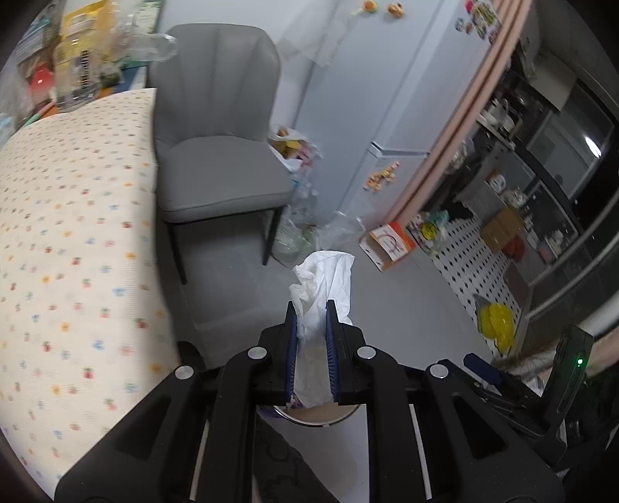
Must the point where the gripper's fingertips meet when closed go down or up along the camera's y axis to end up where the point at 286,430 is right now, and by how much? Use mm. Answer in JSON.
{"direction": "down", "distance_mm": 614}

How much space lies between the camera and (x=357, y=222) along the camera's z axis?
928 mm

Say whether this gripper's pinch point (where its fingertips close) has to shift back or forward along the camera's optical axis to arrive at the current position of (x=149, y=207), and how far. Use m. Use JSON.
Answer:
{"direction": "forward", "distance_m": 0.069}

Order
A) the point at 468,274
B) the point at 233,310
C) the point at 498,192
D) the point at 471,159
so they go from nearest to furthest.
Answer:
the point at 233,310
the point at 471,159
the point at 468,274
the point at 498,192

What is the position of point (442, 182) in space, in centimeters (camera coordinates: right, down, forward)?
(90.9, -45.1, 139.4)

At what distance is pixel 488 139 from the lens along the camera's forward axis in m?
1.193

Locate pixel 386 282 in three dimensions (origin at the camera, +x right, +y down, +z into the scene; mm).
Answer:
(413, 183, 1214)

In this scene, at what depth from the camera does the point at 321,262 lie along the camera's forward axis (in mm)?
154

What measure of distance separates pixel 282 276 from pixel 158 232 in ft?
2.082

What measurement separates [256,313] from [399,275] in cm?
81.2

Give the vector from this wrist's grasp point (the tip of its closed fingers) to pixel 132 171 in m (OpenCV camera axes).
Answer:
(-0.191, -0.117, 0.064)

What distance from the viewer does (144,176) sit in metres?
0.206

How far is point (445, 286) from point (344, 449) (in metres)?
1.148

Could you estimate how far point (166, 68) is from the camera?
19.79 inches

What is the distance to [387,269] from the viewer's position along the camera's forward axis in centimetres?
126.9

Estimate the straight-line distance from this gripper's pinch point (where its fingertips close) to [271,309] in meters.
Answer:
0.852

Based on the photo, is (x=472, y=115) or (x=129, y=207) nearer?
(x=129, y=207)

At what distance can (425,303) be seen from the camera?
1.217m

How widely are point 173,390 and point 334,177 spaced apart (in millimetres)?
1063

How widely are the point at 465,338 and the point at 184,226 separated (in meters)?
1.697

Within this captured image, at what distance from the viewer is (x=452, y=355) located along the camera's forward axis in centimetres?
105.5

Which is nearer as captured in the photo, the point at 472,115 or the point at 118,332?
the point at 118,332

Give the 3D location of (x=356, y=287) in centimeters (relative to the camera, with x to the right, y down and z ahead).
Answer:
(23.3, 19.1, 113.8)

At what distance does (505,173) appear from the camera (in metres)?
1.914

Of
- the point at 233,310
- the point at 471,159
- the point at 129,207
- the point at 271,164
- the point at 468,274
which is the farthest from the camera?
the point at 468,274

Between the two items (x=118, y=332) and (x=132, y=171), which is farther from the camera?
(x=132, y=171)

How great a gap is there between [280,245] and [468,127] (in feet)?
3.475
